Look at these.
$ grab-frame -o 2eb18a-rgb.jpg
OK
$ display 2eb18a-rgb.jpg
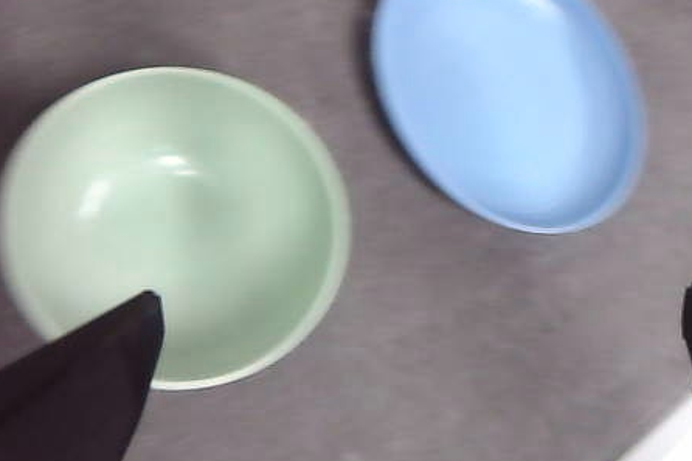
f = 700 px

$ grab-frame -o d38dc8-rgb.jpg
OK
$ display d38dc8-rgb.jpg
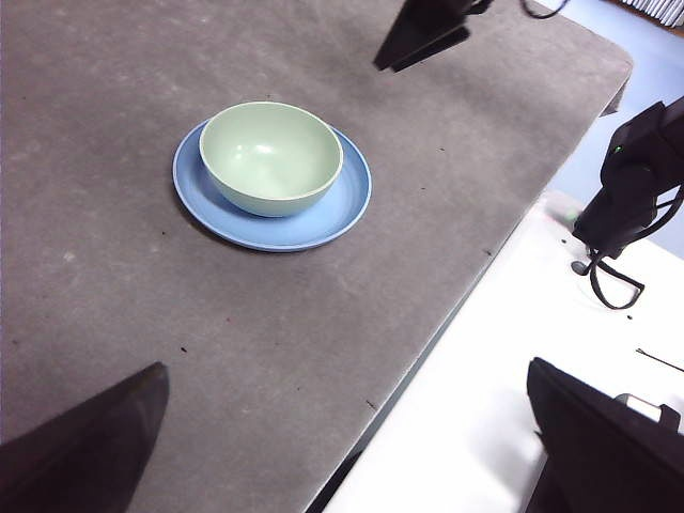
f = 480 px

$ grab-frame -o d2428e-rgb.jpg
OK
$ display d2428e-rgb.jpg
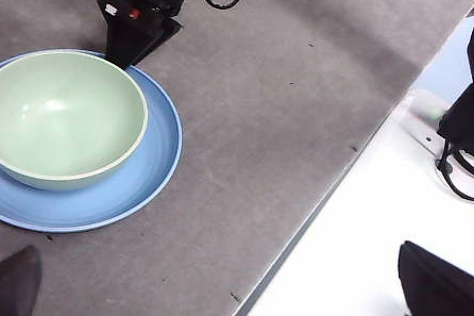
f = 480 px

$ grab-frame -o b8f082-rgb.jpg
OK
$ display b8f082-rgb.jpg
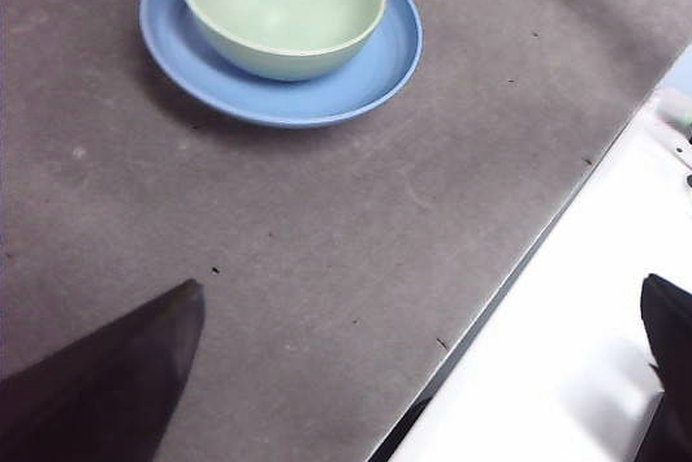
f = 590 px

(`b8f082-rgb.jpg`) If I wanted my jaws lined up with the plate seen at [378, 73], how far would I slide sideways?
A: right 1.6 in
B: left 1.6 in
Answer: B
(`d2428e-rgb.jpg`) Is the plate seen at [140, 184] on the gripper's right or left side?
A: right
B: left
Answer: B
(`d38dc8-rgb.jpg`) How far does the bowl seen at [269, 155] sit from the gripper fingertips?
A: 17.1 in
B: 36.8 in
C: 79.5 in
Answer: A
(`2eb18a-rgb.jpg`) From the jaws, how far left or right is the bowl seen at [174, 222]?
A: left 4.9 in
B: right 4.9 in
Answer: A
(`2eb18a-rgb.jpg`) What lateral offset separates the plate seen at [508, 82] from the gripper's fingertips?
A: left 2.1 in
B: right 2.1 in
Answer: B
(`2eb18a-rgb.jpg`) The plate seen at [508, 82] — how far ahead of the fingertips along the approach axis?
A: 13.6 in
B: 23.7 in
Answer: A
